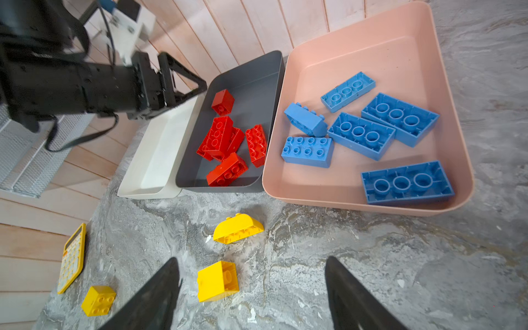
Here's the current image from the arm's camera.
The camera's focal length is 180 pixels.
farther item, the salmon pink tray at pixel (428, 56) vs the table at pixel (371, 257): salmon pink tray
